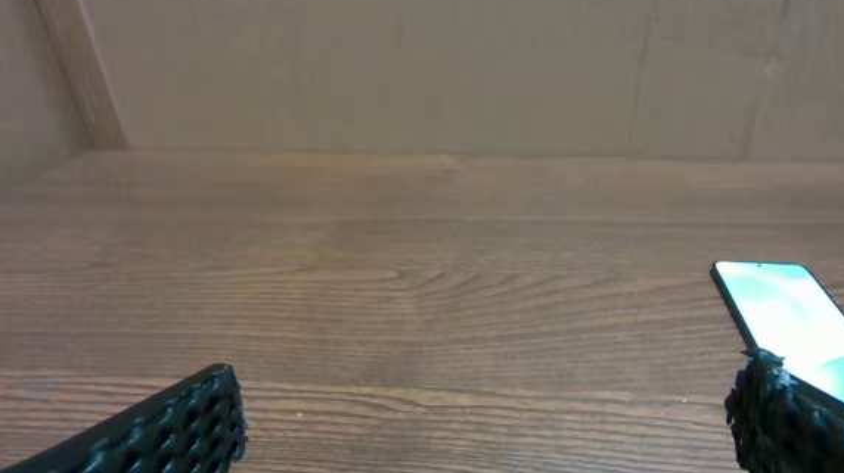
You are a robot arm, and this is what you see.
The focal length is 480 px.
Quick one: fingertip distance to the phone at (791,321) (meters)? 0.335 meters
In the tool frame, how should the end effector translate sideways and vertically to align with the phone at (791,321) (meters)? 0.226 meters to the right and 0.141 meters down
